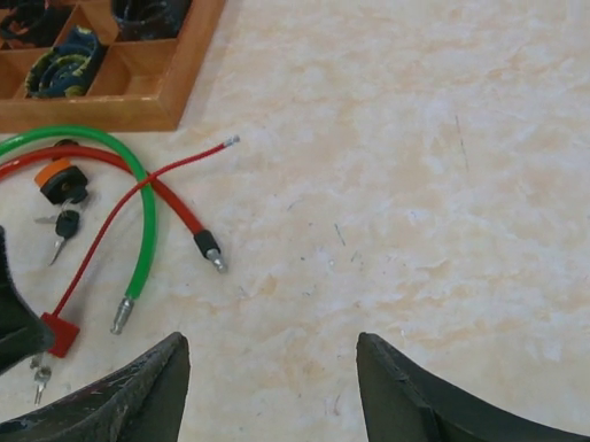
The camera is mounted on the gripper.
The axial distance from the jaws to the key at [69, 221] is 262 mm.
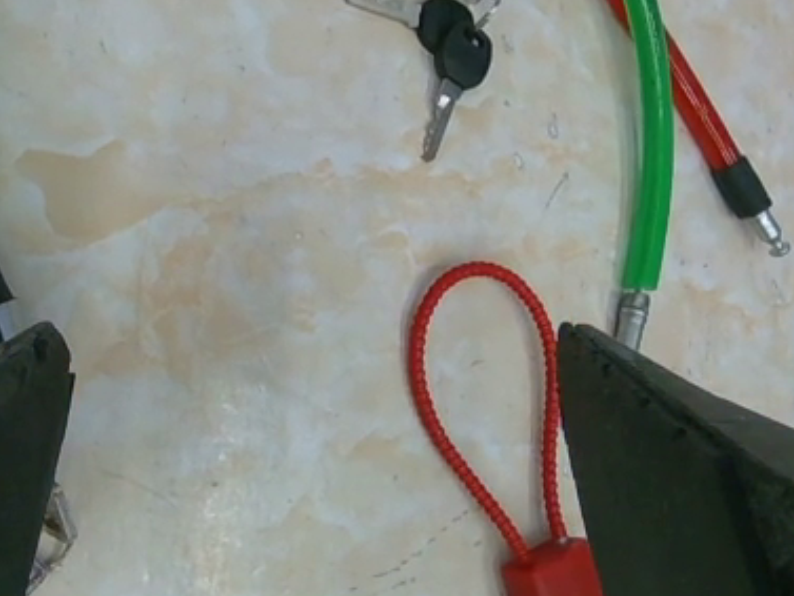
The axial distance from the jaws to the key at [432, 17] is 174 mm.
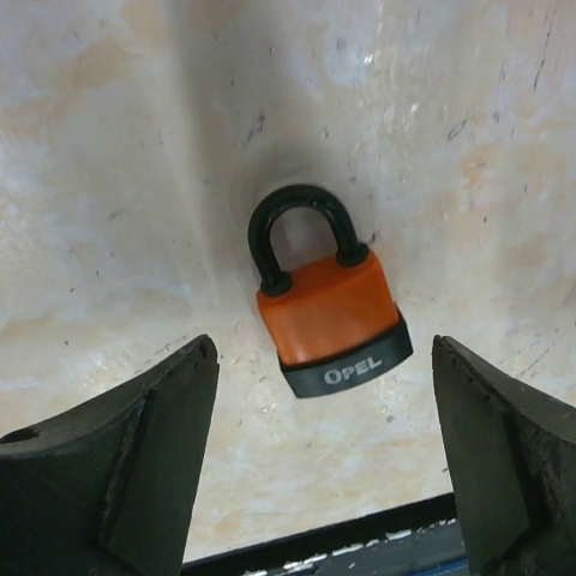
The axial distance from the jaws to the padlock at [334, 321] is 7 mm.
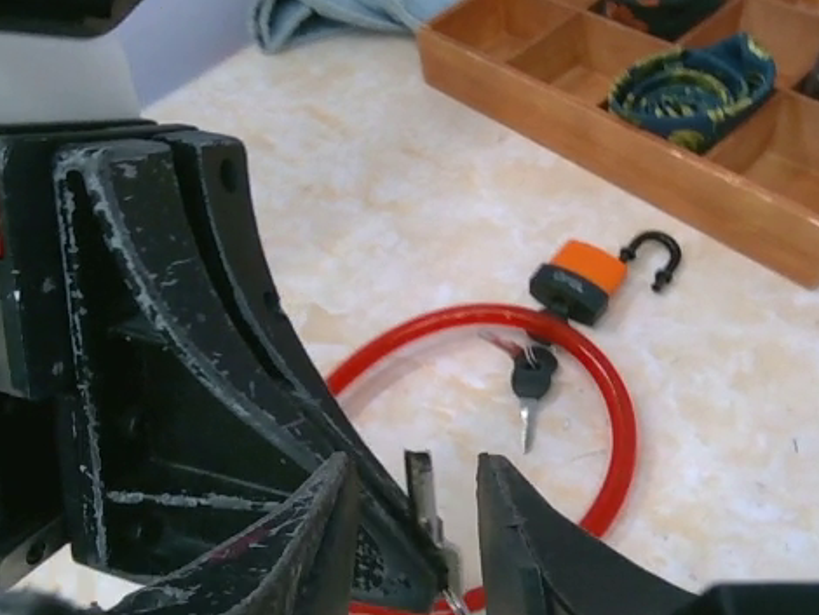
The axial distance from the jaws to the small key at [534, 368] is 169 mm.
